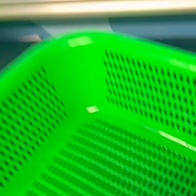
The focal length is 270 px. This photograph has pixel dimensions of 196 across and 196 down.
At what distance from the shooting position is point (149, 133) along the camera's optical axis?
336 millimetres

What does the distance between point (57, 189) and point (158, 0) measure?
27.6 cm

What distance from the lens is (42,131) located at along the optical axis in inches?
13.44

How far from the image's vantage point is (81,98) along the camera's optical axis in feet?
1.212

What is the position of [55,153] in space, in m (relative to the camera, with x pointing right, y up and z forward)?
(-0.052, -0.066, 0.342)

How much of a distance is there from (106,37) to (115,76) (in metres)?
0.042

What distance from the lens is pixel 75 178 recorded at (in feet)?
1.027

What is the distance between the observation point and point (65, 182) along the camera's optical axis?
0.312 m

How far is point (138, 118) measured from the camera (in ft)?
1.126

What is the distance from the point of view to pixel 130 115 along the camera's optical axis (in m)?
0.350

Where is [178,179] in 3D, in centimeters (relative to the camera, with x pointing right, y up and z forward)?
(9.0, -8.4, 28.5)

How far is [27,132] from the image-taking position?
32.8cm

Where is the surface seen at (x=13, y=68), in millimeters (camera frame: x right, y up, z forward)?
(-89, 28, 313)

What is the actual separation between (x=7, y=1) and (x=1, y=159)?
25.9 centimetres

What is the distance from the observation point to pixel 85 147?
0.340m
